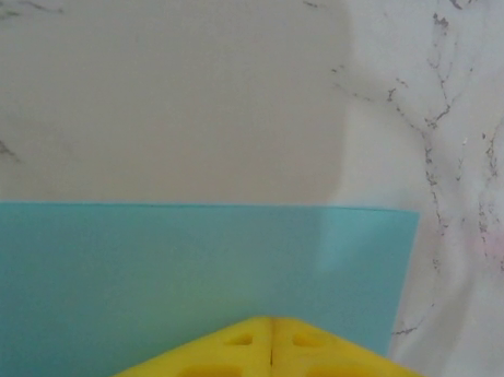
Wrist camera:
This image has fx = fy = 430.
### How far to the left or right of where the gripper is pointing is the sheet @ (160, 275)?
Left: 1.9 cm

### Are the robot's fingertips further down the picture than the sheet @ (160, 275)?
Yes

